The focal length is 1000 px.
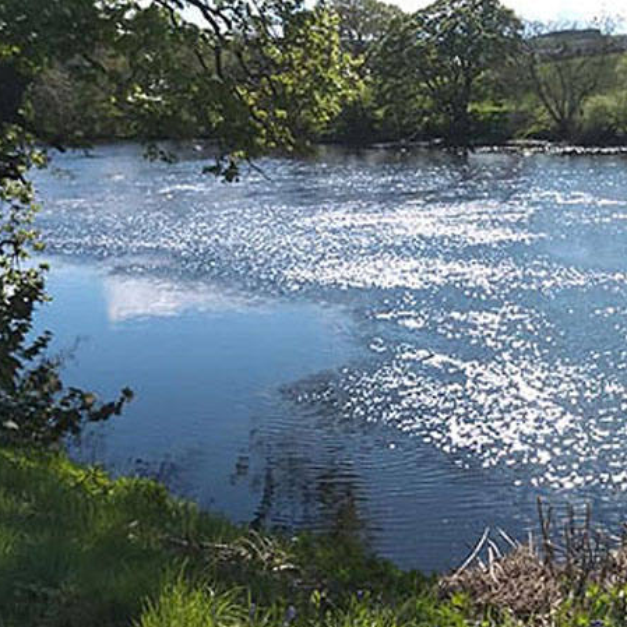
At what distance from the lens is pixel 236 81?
15402 mm

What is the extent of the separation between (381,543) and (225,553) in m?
3.37

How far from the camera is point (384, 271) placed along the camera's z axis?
2660 centimetres

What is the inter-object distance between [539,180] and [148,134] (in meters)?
37.8

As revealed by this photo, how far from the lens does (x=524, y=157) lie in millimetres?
66103

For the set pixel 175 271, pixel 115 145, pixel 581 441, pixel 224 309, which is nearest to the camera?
pixel 581 441

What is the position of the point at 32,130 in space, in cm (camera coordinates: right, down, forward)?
(-408, -265, 1514)

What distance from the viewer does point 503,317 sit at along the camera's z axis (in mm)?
21096

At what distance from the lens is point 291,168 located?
55.6 meters

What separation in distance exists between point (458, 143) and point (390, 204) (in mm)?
37228

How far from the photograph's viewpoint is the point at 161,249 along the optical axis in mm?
30153

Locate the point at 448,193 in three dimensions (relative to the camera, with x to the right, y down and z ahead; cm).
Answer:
(602, -530, 4476)

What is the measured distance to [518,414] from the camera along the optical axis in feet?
49.2

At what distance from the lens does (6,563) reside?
5.88m

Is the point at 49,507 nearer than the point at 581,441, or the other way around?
the point at 49,507

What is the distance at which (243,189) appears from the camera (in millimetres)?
45162

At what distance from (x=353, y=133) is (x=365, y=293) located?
174 feet

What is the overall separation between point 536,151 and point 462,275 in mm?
47214

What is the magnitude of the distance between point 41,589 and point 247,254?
932 inches

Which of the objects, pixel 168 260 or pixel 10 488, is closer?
pixel 10 488

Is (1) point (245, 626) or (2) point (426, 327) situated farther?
(2) point (426, 327)

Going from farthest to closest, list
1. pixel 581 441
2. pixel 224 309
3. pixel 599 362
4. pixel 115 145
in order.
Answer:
pixel 115 145 → pixel 224 309 → pixel 599 362 → pixel 581 441

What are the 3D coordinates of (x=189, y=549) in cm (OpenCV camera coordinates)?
(-95, 181, 764)
